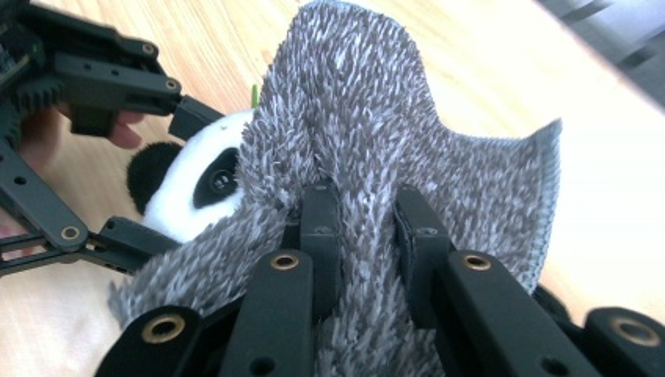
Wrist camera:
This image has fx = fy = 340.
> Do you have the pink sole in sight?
no
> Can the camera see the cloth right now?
yes
